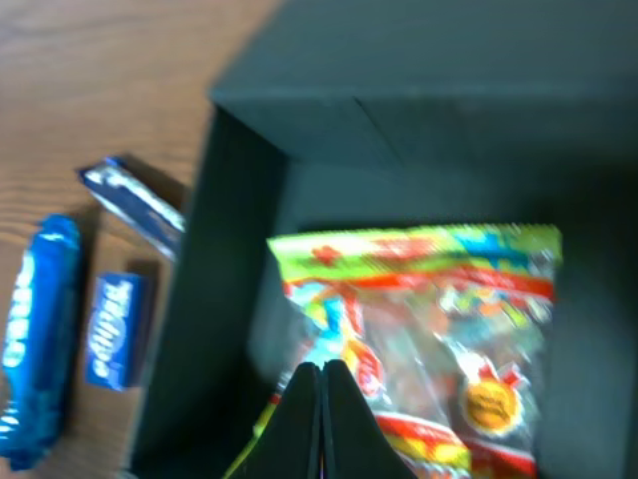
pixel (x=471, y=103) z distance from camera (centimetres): 16.0
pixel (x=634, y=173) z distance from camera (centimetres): 18.4
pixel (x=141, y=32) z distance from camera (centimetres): 37.7
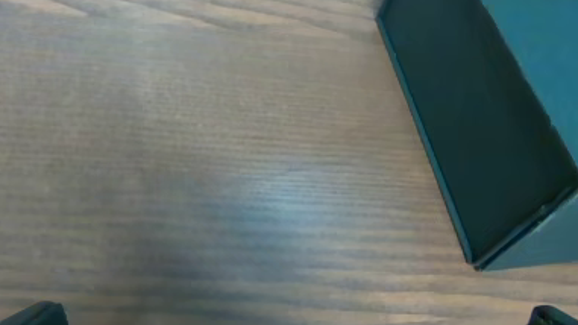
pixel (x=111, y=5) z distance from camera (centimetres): 28.8
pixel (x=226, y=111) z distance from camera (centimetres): 26.2
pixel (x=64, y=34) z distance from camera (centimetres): 26.9
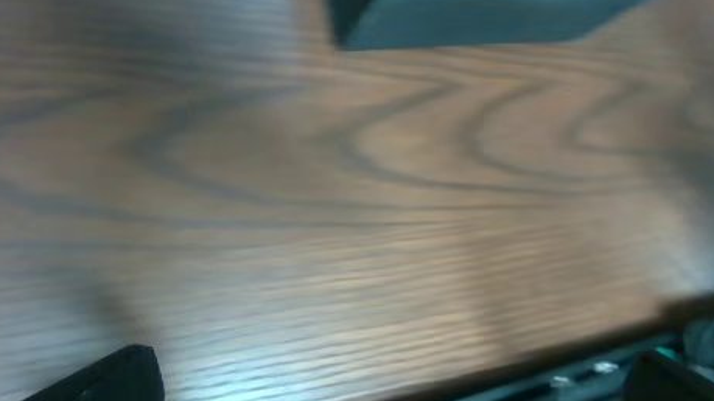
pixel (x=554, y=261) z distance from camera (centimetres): 36.9
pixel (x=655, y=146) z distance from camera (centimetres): 42.1
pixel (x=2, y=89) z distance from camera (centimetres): 26.3
